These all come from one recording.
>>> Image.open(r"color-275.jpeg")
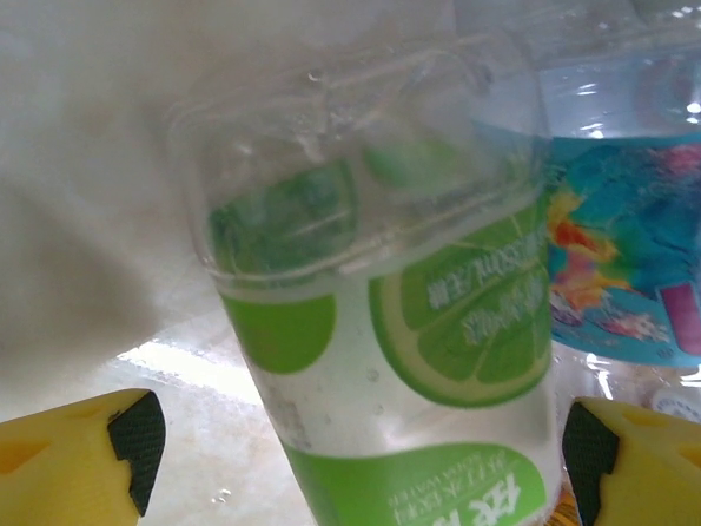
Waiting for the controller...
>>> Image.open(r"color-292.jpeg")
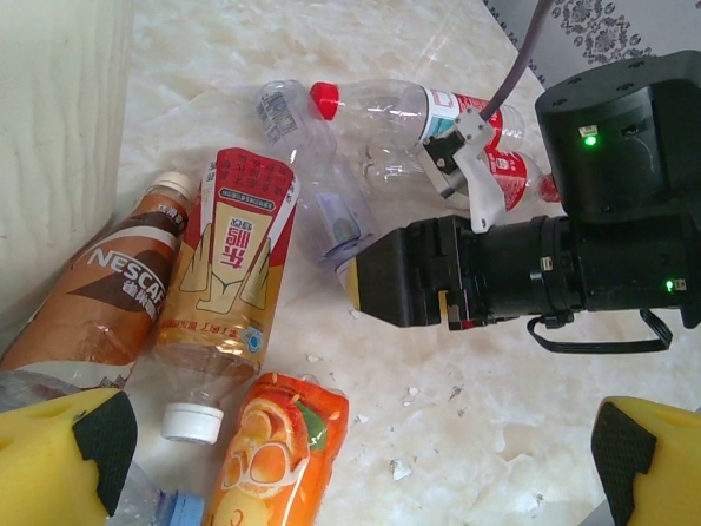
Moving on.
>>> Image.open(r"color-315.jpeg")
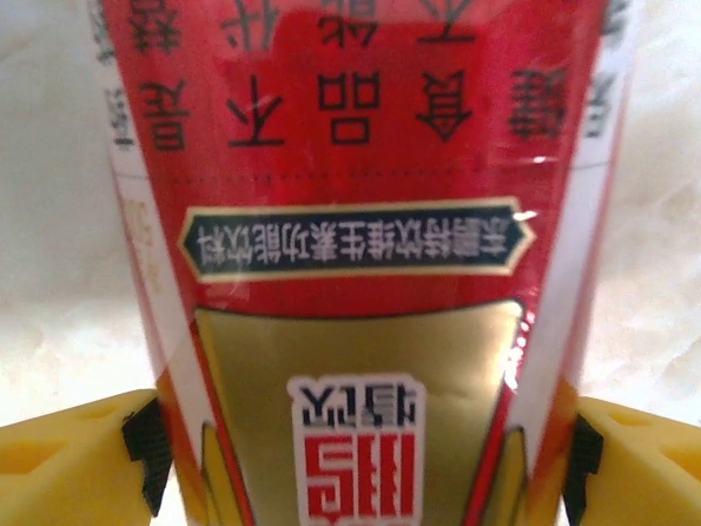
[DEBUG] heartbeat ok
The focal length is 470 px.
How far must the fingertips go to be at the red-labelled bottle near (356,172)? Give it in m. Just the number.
0.061

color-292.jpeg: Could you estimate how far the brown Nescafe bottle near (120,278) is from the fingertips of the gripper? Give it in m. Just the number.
0.201

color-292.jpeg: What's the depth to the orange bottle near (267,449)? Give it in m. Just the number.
0.237

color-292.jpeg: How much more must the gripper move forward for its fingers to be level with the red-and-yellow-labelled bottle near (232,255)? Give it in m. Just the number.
0.173

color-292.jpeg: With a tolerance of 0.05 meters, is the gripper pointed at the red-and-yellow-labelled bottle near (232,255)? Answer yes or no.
No.

